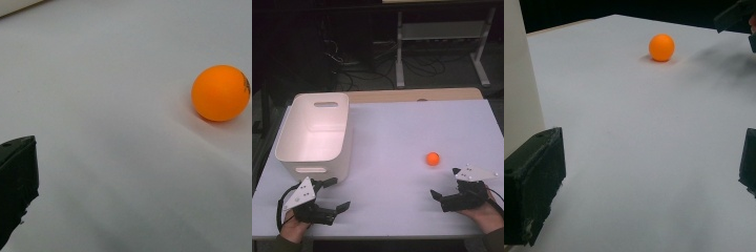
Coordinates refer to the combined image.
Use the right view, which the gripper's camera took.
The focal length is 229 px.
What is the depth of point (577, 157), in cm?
18.9
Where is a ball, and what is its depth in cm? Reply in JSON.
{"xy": [661, 47], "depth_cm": 34.5}
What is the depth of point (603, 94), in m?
0.27
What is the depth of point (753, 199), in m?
0.16
